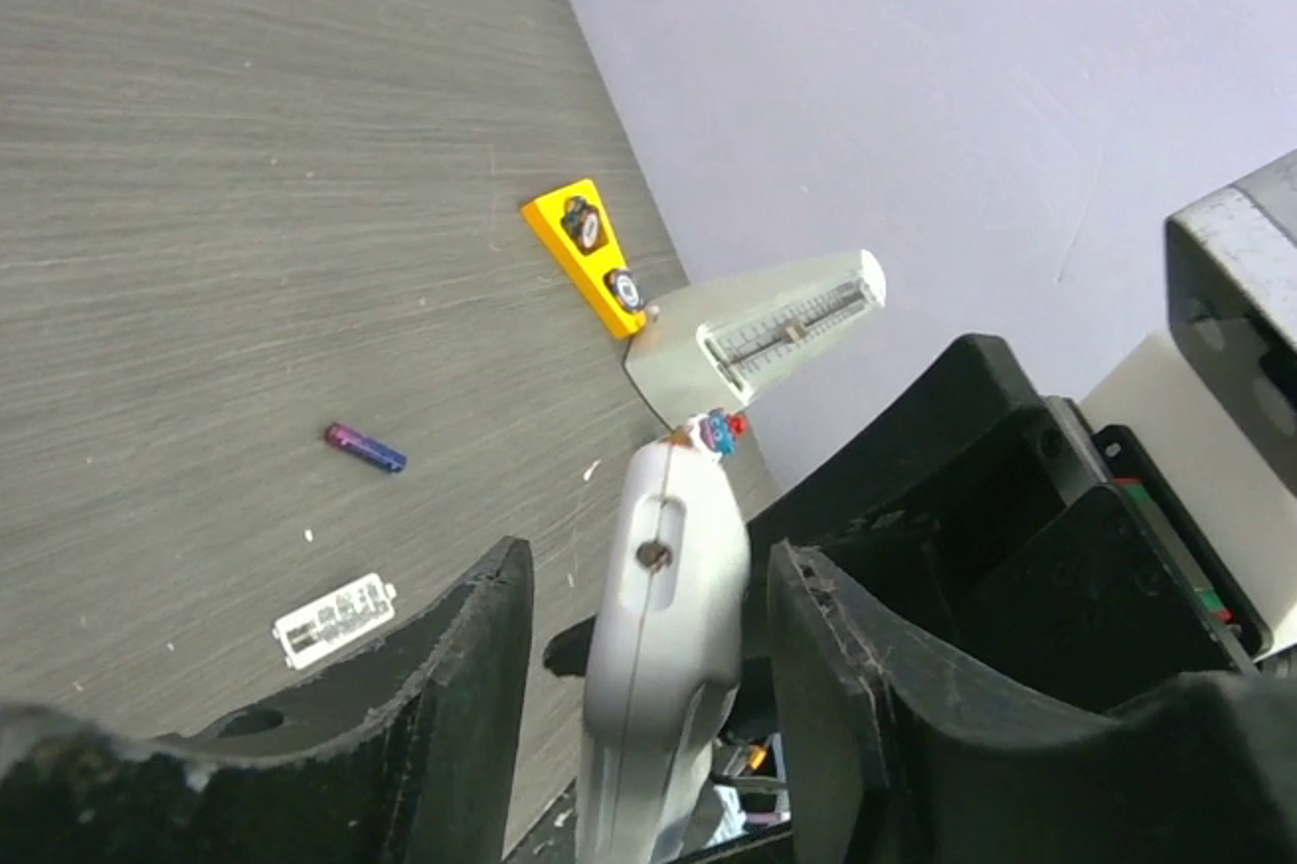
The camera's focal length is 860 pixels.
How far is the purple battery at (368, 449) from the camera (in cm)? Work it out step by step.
True size ≈ 4.4 cm
Edge pixels: (326, 429), (404, 466)
Size in pixels = √((404 − 326)² + (466 − 429)²) = 86 px
Distance from the camera = focal length × true size / size in pixels = 860 × 4.4 / 86 = 44.0 cm
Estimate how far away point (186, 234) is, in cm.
39.5
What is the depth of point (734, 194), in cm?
84.5
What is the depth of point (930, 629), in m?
0.190
